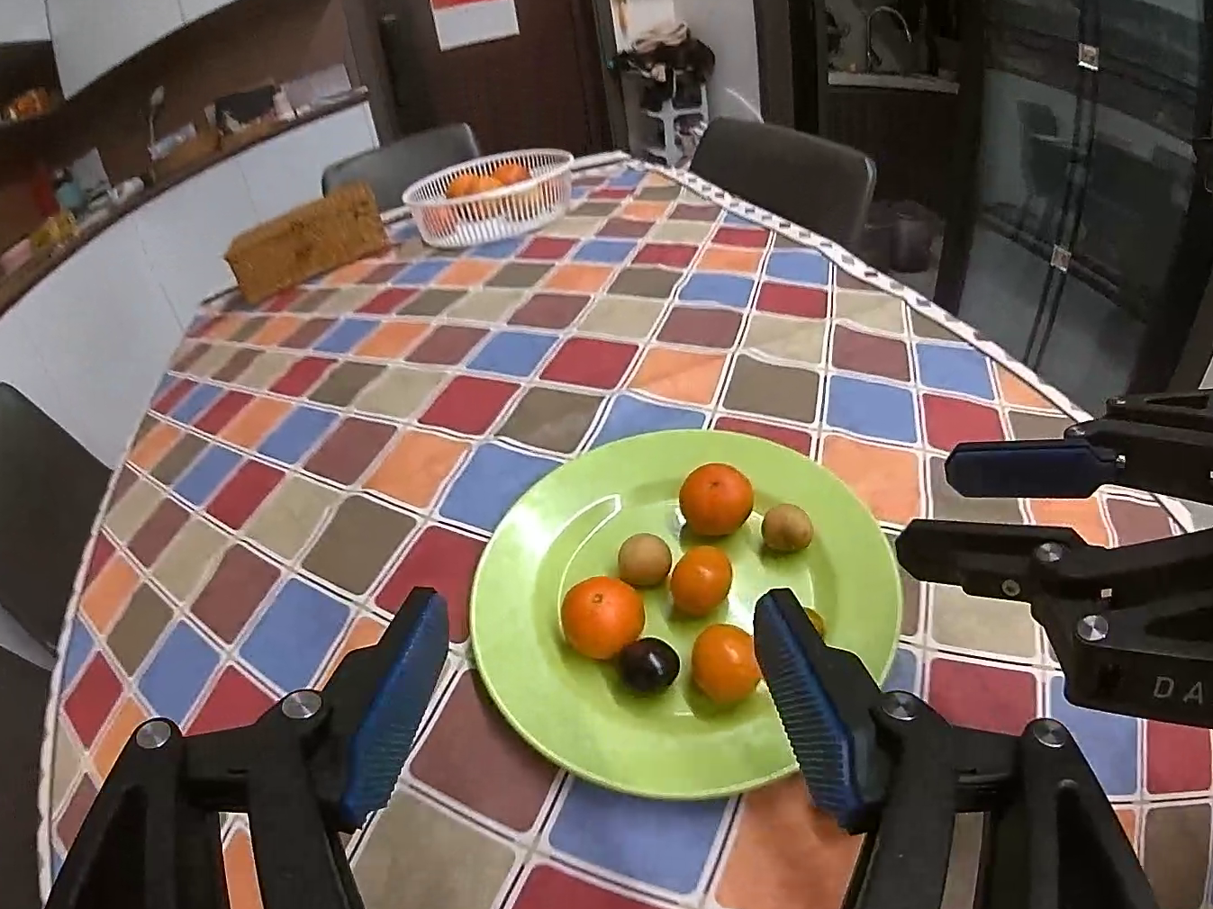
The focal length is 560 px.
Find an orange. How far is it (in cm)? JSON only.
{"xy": [604, 616], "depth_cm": 24.3}
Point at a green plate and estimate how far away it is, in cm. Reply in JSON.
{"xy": [659, 746], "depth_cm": 21.4}
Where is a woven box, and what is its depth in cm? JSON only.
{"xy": [334, 230], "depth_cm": 71.8}
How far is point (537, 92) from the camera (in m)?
1.941
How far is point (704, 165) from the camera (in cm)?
78.0
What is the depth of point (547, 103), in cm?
198.8
